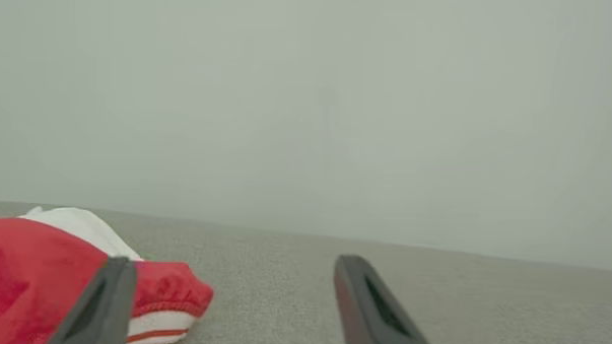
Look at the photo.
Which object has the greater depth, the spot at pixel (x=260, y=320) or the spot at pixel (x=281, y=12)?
spot at pixel (x=281, y=12)
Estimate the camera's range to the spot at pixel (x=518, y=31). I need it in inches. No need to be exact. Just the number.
27
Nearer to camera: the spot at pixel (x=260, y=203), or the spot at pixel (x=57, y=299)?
spot at pixel (x=57, y=299)
